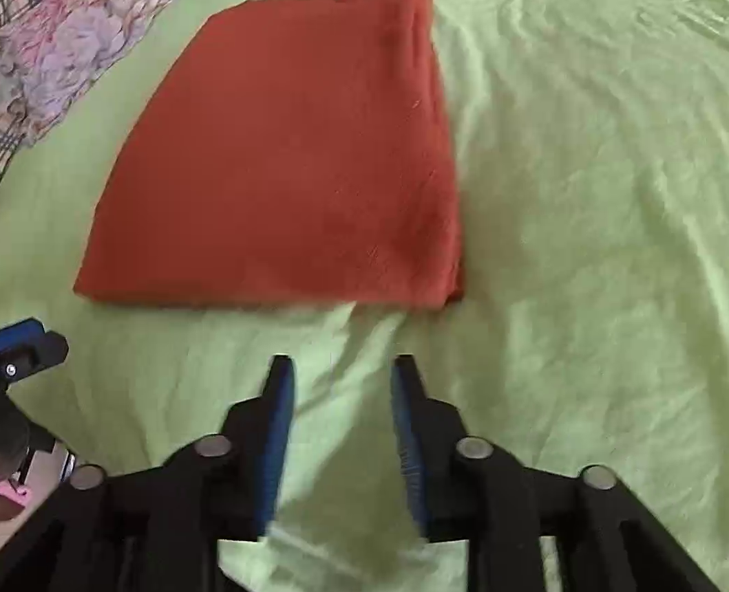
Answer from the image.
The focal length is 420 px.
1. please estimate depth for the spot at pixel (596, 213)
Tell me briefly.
From where the picture was taken, the spot at pixel (596, 213) is about 15.3 centimetres away.
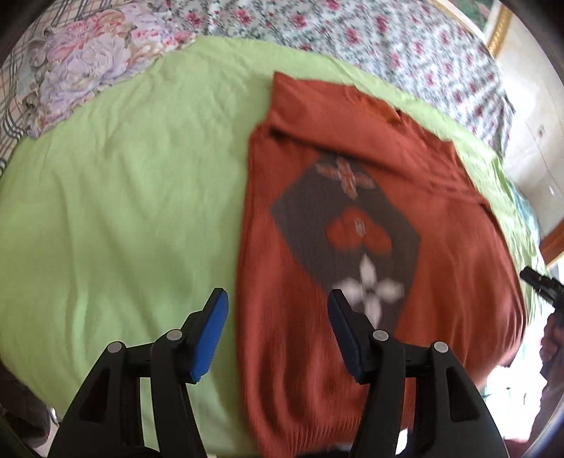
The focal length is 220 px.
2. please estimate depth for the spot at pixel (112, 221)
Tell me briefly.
From where the picture was taken, the spot at pixel (112, 221) is about 15.1 centimetres away.
